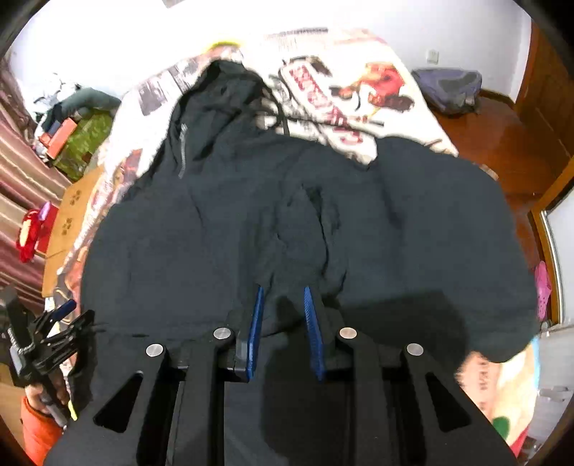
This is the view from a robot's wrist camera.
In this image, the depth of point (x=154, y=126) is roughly 40.1 cm.
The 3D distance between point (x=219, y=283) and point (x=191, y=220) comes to 8.3 cm.
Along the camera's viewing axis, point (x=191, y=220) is 23.1 cm out.
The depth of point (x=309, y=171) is 22.8 cm.
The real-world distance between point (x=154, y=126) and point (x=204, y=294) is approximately 43.0 cm.
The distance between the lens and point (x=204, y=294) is 19.1 cm.
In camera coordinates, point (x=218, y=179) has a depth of 24.0 cm.
